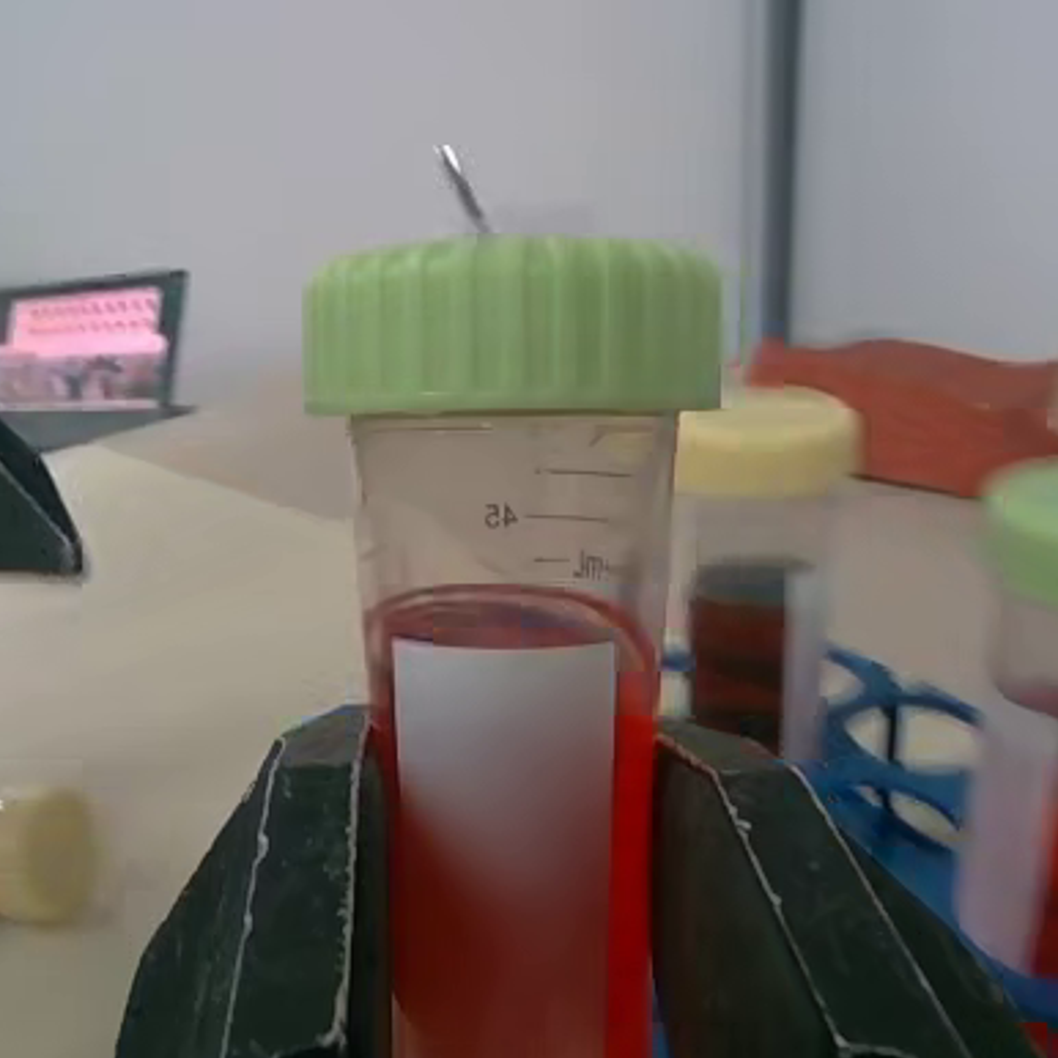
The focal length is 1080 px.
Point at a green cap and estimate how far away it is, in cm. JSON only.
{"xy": [478, 324], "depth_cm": 7.1}
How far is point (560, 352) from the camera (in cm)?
7.1
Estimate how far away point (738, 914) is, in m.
0.073
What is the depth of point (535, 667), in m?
0.078
